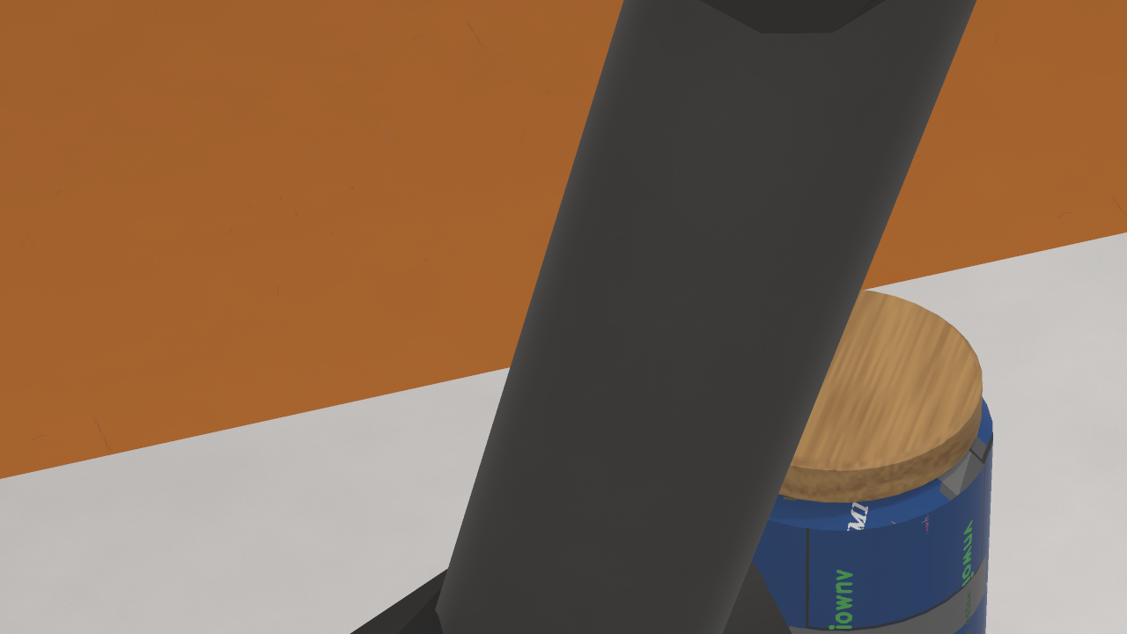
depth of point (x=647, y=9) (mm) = 843
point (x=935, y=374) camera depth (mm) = 1189
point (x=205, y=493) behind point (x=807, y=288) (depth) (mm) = 503
